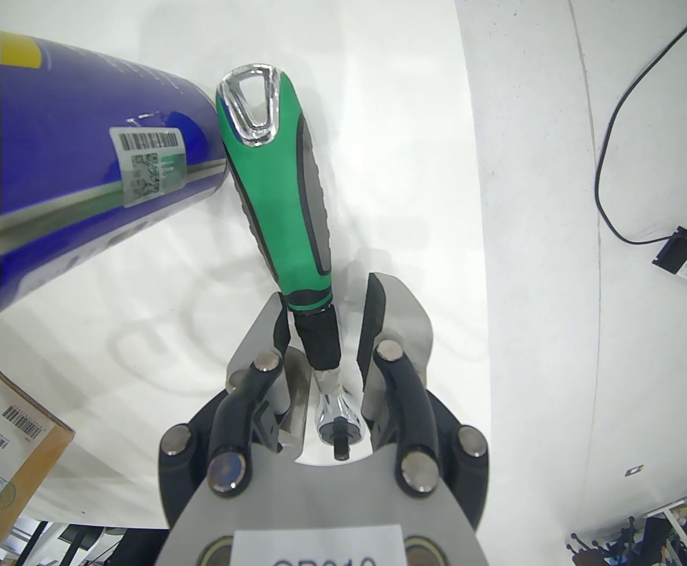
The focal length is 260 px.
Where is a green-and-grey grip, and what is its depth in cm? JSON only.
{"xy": [270, 154], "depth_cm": 7.9}
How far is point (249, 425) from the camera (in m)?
0.07
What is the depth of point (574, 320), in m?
0.79
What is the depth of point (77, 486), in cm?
30.4
